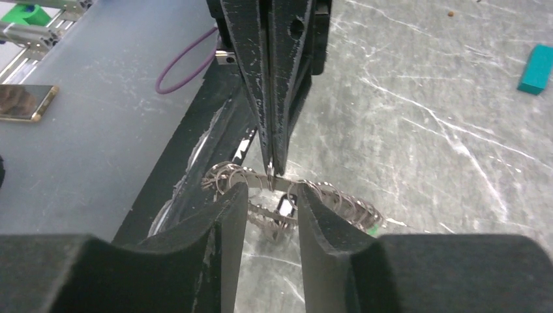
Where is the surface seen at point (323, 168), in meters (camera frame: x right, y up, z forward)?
(0.054, -0.017, 0.362)

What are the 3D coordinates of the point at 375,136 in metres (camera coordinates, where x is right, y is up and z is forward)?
(0.124, 0.024, 0.371)

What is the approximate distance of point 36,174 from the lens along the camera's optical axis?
0.43 meters

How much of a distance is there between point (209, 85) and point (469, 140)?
1.233 feet

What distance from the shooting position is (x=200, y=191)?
371 millimetres

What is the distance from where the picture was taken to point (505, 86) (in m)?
0.37

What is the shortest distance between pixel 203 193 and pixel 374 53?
32.8 centimetres

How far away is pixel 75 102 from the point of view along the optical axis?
0.49m

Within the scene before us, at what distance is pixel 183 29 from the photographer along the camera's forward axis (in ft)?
1.75

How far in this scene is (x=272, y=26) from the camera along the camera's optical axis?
14.4 centimetres

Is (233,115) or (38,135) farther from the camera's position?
(38,135)

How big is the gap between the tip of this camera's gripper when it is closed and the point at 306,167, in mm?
222

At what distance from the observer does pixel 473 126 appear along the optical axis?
0.35m

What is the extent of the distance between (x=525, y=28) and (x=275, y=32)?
1.530 ft

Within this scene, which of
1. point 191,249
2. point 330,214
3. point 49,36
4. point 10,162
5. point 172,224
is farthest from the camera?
point 49,36

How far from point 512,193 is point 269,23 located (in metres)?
0.33

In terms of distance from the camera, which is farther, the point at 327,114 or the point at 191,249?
the point at 327,114

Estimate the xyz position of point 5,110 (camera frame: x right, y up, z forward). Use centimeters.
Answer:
(-48.8, 7.9, 49.5)

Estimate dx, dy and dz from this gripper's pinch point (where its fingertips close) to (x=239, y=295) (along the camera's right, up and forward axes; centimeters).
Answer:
(-4.1, -13.6, 16.1)

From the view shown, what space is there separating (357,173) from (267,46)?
0.785 feet

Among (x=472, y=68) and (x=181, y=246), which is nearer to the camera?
(x=181, y=246)

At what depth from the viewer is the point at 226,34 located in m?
0.19

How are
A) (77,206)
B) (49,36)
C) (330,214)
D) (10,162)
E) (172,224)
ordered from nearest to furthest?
(330,214)
(172,224)
(77,206)
(10,162)
(49,36)

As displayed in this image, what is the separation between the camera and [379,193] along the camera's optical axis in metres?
0.34

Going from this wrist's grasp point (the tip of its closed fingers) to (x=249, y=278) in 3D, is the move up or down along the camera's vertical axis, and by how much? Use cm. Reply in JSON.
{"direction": "down", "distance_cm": 12.0}

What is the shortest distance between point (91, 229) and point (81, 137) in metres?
0.17

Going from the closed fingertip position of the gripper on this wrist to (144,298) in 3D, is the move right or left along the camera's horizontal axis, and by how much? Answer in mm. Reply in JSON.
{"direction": "left", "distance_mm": 19}
